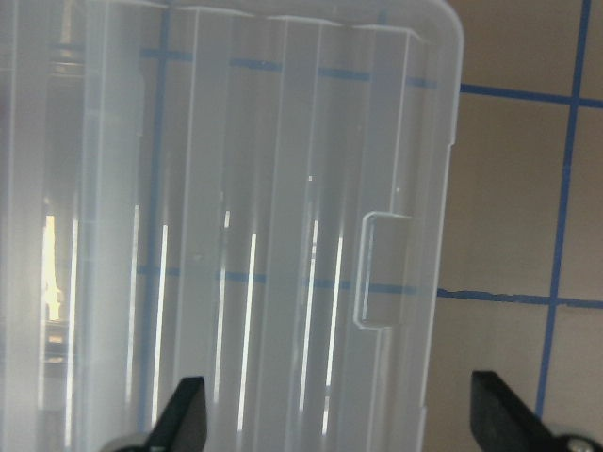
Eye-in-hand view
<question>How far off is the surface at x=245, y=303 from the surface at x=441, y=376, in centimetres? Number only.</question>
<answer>25.1</answer>
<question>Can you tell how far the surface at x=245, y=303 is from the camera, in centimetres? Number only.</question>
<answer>50.4</answer>
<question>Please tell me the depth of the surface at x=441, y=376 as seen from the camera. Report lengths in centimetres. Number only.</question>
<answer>52.7</answer>
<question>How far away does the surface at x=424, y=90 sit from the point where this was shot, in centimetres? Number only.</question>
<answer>49.9</answer>
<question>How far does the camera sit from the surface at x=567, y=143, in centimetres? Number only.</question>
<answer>51.5</answer>
